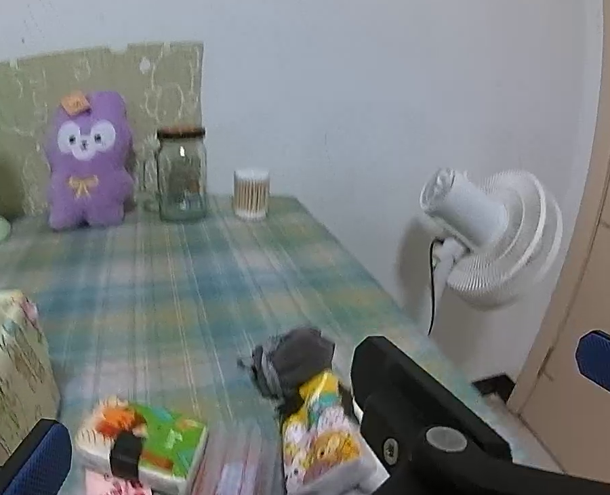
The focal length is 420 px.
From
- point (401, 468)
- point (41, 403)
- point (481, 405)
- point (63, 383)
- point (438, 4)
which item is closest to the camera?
point (401, 468)

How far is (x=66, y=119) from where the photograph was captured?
0.55 metres

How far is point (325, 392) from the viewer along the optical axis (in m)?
0.25

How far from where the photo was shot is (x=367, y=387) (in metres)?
0.10

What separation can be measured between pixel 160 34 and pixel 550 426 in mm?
1485

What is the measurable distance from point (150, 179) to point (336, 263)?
370mm

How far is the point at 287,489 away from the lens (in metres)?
0.21

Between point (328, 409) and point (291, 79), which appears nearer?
point (328, 409)

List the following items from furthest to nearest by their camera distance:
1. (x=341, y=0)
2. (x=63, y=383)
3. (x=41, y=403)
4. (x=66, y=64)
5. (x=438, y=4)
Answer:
(x=438, y=4) → (x=341, y=0) → (x=66, y=64) → (x=63, y=383) → (x=41, y=403)

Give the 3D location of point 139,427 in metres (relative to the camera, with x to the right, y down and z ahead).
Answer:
(-0.097, 0.106, 0.217)

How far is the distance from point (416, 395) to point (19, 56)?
0.74 m

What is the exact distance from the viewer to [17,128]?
56.2 cm

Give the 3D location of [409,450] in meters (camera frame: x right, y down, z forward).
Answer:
(0.019, 0.034, 0.065)

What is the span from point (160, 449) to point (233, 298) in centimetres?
22.7

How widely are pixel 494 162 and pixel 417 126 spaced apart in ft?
0.82

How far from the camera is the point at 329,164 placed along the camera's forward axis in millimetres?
792

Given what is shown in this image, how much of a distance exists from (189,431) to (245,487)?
0.05 metres

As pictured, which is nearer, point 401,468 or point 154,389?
point 401,468

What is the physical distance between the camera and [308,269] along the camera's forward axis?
0.50m

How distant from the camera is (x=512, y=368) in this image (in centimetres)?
132.0

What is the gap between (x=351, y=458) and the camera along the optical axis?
0.656 feet

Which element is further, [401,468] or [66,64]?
[66,64]

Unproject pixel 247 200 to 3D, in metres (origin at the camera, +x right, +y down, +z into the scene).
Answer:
(-0.086, -0.073, 0.635)
